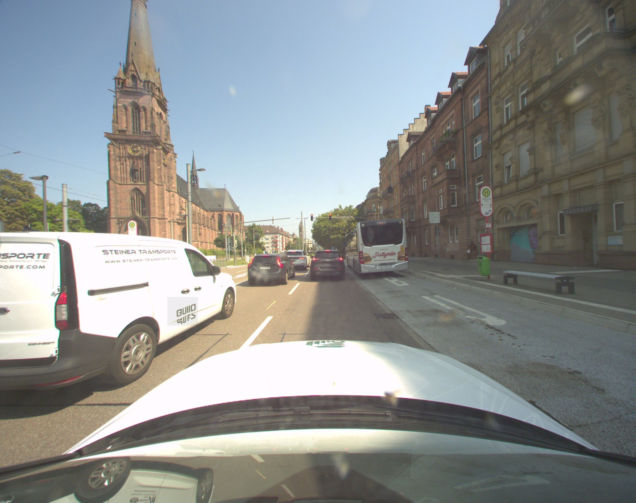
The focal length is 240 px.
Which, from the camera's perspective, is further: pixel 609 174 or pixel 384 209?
pixel 384 209

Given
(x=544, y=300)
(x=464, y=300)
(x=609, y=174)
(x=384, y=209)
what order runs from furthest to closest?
(x=384, y=209) → (x=609, y=174) → (x=464, y=300) → (x=544, y=300)

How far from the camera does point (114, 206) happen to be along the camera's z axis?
60.4 meters

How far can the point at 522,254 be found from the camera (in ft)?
56.2

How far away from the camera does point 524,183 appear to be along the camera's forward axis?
15.9 metres

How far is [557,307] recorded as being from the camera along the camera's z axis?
486cm

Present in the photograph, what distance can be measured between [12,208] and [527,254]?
77365mm

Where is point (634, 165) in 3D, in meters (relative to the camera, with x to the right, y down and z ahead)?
(12.97, -3.45, 9.90)

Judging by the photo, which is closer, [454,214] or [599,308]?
[599,308]

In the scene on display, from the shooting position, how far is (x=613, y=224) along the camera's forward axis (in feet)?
36.0

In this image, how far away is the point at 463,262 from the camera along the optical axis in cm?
1948

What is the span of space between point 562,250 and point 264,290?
51.6 ft

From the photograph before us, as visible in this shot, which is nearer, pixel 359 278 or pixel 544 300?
pixel 544 300

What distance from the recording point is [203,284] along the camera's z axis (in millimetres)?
4534

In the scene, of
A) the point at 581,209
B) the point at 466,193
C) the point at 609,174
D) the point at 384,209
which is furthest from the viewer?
the point at 384,209

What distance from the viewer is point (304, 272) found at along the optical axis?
1761 centimetres

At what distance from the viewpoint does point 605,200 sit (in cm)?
1100

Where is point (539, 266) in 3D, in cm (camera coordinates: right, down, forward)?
(1233, 90, 1350)

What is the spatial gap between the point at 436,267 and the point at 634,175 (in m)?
9.48

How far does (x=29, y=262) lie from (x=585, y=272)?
15.9 metres

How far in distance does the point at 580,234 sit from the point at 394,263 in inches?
393

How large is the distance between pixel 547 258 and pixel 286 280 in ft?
49.4

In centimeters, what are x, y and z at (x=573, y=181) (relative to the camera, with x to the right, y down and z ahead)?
(1308, -354, 1239)
